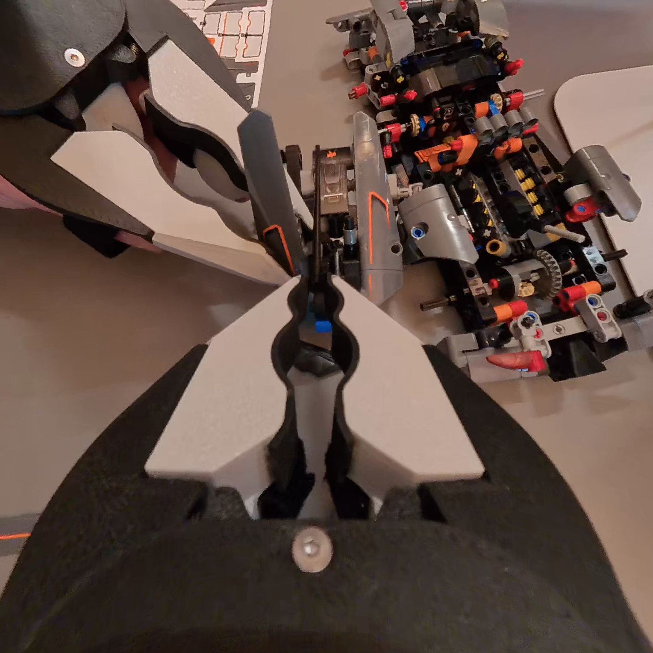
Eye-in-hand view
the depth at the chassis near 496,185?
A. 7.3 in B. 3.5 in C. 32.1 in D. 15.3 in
A.
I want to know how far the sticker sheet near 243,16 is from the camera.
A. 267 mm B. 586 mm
A.
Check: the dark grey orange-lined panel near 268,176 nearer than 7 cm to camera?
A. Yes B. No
B.
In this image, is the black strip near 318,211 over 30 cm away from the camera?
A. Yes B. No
B.
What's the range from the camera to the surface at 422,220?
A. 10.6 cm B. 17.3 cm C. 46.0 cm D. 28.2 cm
B.
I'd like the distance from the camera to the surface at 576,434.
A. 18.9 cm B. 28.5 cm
A.
